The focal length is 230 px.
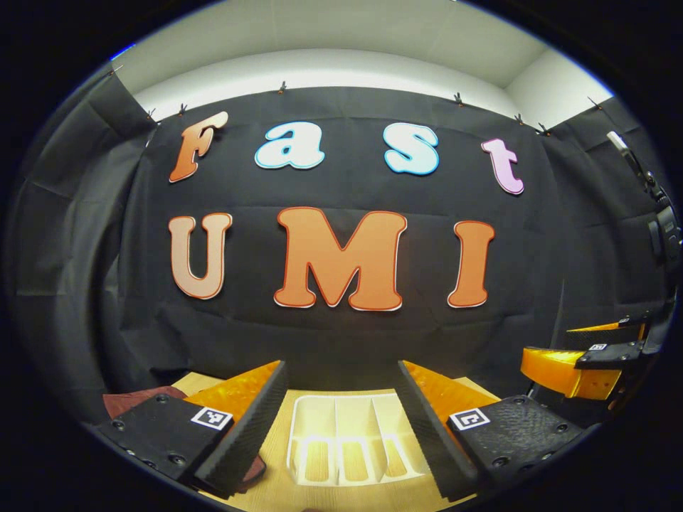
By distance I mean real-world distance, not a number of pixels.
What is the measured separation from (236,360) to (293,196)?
0.66m

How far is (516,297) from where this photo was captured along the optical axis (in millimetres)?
669

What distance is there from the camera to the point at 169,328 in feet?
2.19

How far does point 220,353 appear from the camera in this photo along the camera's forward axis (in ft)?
2.15

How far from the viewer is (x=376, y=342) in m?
0.67

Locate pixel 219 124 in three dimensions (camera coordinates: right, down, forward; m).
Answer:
(-0.469, -0.579, 0.646)

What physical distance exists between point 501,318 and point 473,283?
24.7cm

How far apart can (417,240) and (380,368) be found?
1.659ft

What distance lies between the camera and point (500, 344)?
0.68m

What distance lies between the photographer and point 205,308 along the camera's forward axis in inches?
25.61

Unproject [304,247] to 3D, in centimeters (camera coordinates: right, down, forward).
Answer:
(-10.5, -2.6, 63.5)

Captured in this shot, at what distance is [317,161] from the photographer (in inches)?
26.13

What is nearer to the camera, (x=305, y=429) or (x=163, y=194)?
(x=305, y=429)

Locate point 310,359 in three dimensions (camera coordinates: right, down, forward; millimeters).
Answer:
(-101, 386, 672)

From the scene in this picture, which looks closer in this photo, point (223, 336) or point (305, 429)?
point (305, 429)

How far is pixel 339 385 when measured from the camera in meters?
0.70

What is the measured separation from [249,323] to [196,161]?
27.04 inches

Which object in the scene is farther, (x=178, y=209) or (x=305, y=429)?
(x=178, y=209)

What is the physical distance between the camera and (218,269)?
64.3cm

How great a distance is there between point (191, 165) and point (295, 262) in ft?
1.93

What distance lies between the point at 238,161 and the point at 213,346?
0.73 metres
